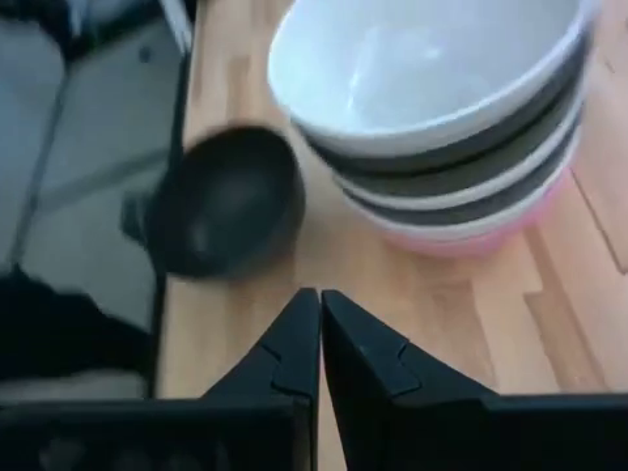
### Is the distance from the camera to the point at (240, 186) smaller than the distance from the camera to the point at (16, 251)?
Yes

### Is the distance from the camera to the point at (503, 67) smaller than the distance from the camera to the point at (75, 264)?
Yes

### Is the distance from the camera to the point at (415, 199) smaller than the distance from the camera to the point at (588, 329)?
Yes

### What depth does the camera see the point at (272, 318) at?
Close to 36.0 centimeters.

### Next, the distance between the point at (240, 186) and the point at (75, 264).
It's about 165.8 centimeters.

